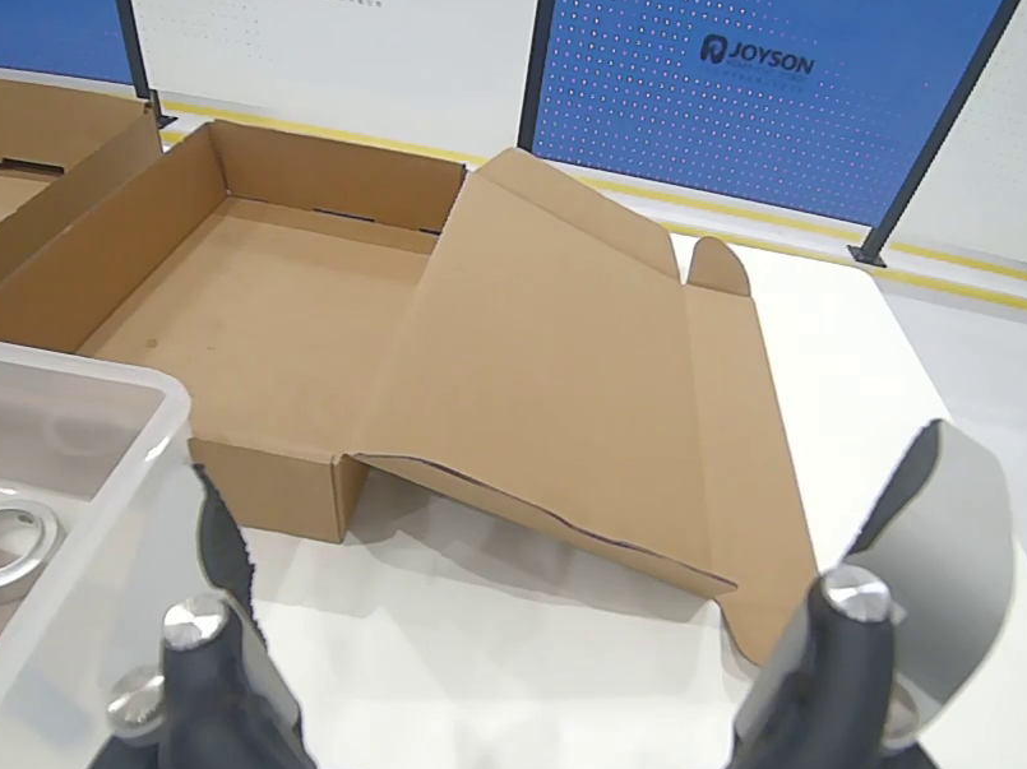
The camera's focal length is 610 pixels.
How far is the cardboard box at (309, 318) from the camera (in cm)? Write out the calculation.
Actual size: about 47.9 cm
Endpoints: (43, 249), (786, 444)
Size in pixels = sqrt((786 - 43)^2 + (444 - 249)^2) = 768 px
Depth = focal length * actual size / size in pixels = 610 * 47.9 / 768 = 38.0 cm
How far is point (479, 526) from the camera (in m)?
0.335
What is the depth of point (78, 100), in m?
0.470
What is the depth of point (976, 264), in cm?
248.8
